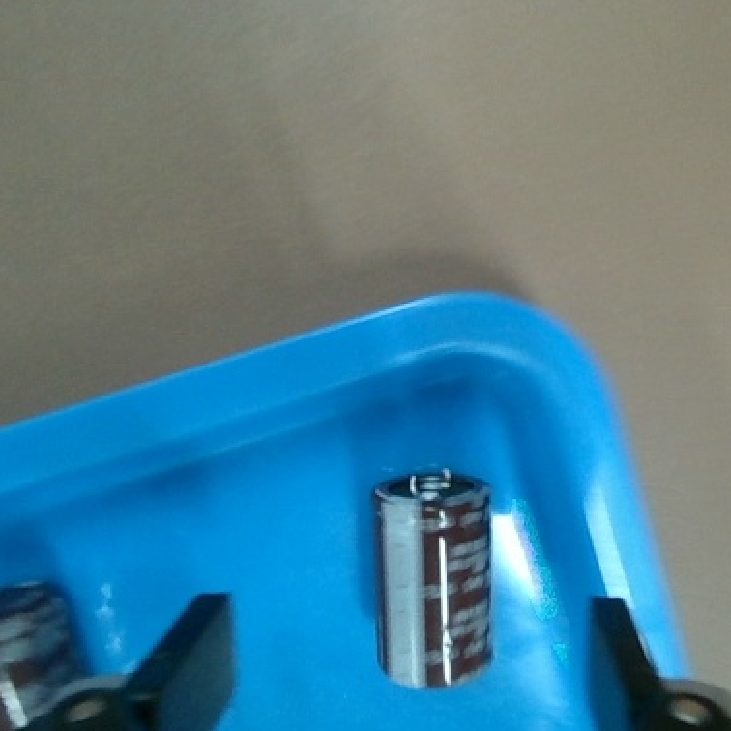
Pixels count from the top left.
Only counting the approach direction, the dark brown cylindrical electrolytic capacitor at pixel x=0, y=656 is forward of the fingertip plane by 0.6 centimetres.
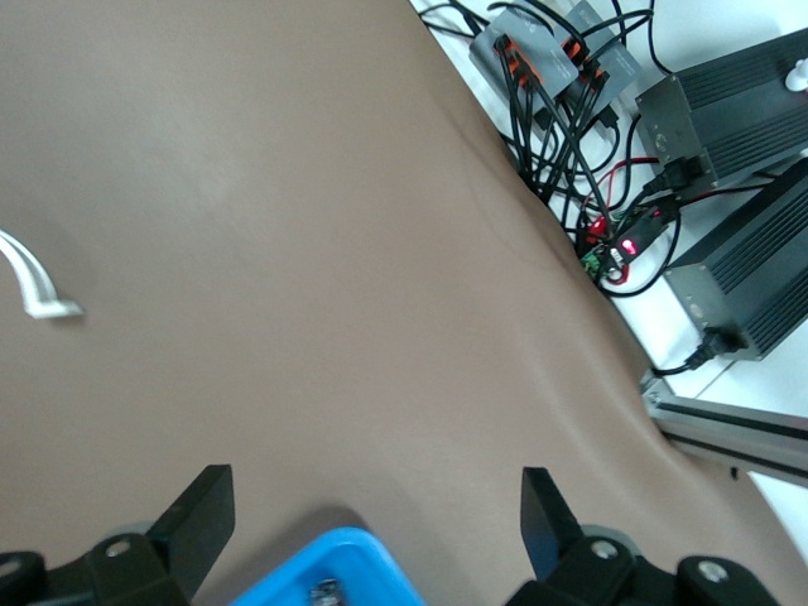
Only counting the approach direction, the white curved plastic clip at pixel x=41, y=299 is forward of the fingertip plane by 21.4 centimetres.
